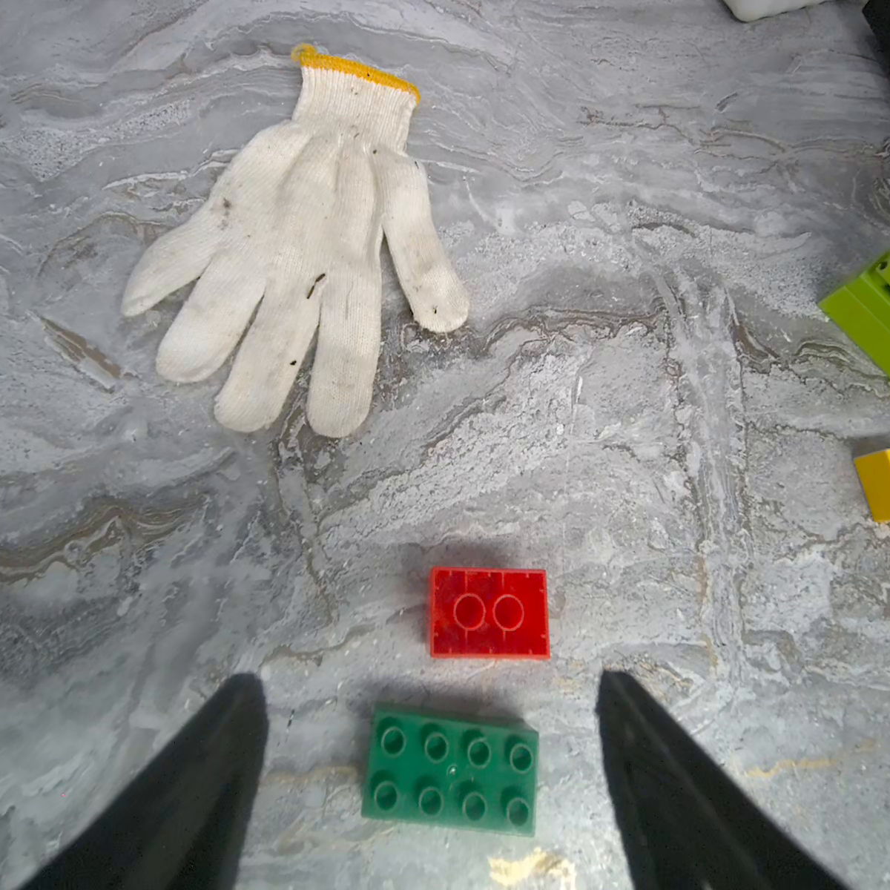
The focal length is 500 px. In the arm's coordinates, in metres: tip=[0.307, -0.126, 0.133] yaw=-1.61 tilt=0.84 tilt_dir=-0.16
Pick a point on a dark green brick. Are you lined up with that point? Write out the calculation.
Dark green brick: pixel (451, 770)
Spot straight below the gripper: (398, 659)
Gap right in the picture ≈ 0.019 m
Gap up in the picture ≈ -0.034 m
Picture right, in the arm's axes = (cos(yaw), sin(yaw)) = (cos(-1.61), sin(-1.61)) = (-0.039, -0.999)
Picture up, in the arm's axes = (-sin(yaw), cos(yaw)) = (0.999, -0.039)
Move = gap right × picture right + gap up × picture up = 0.019 × (-0.039, -0.999) + (-0.034) × (0.999, -0.039) = (-0.035, -0.018) m
Target = tip + move = (0.307, -0.126) + (-0.035, -0.018) = (0.272, -0.144) m
Distance to move = √((-0.035)² + (-0.018)²) = 0.039 m
Lined up (within 0.02 m)? 0.039 ≥ 0.02, so no
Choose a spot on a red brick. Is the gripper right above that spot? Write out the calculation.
Red brick: pixel (488, 613)
Spot straight below the gripper: (398, 659)
Gap right in the picture ≈ 0.035 m
Gap up in the picture ≈ 0.017 m
Picture right, in the arm's axes = (cos(yaw), sin(yaw)) = (cos(-1.61), sin(-1.61)) = (-0.039, -0.999)
Picture up, in the arm's axes = (-sin(yaw), cos(yaw)) = (0.999, -0.039)
Move = gap right × picture right + gap up × picture up = 0.035 × (-0.039, -0.999) + 0.017 × (0.999, -0.039) = (0.016, -0.036) m
Target = tip + move = (0.307, -0.126) + (0.016, -0.036) = (0.323, -0.162) m
Distance to move = √(0.016² + (-0.036)²) = 0.039 m
Lined up (within 0.02 m)? 0.039 ≥ 0.02, so no
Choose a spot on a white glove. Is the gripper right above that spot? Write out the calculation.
White glove: pixel (303, 245)
Spot straight below the gripper: (398, 659)
Gap right in the picture ≈ -0.052 m
Gap up in the picture ≈ 0.183 m
Picture right, in the arm's axes = (cos(yaw), sin(yaw)) = (cos(-1.61), sin(-1.61)) = (-0.039, -0.999)
Picture up, in the arm's axes = (-sin(yaw), cos(yaw)) = (0.999, -0.039)
Move = gap right × picture right + gap up × picture up = -0.052 × (-0.039, -0.999) + 0.183 × (0.999, -0.039) = (0.185, 0.045) m
Target = tip + move = (0.307, -0.126) + (0.185, 0.045) = (0.492, -0.081) m
Distance to move = √(0.185² + 0.045²) = 0.190 m
Lined up (within 0.02 m)? 0.190 ≥ 0.02, so no
